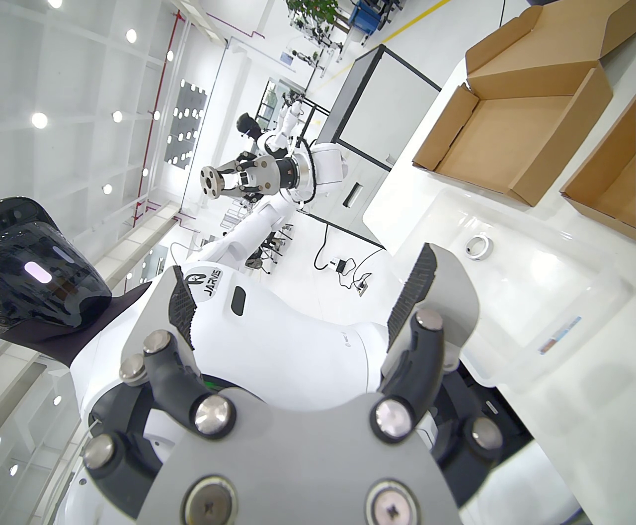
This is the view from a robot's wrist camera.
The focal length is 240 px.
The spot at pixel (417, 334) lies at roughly 7.6 cm from the camera.
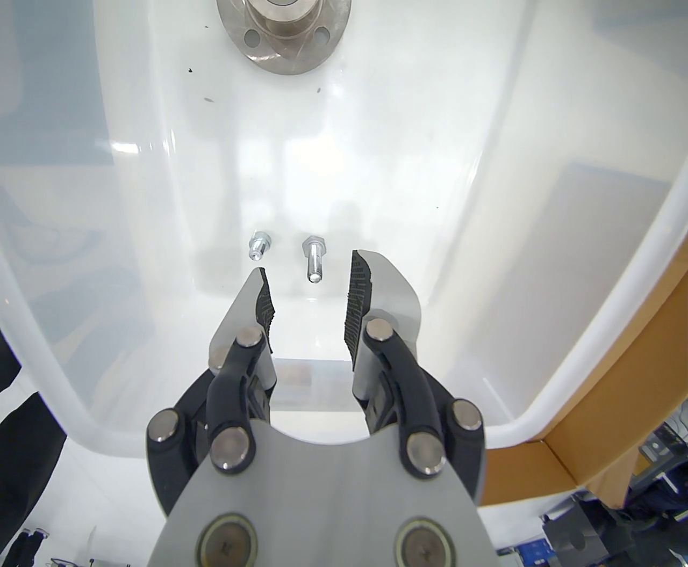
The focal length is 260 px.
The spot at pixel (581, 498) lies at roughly 271.1 cm from the camera.
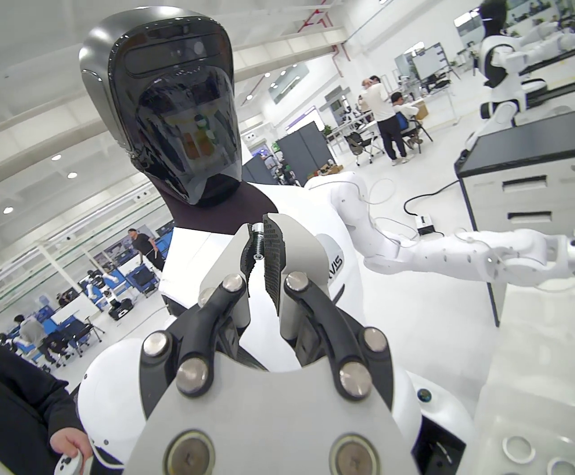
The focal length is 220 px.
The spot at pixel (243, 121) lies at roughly 616.4 cm from the camera.
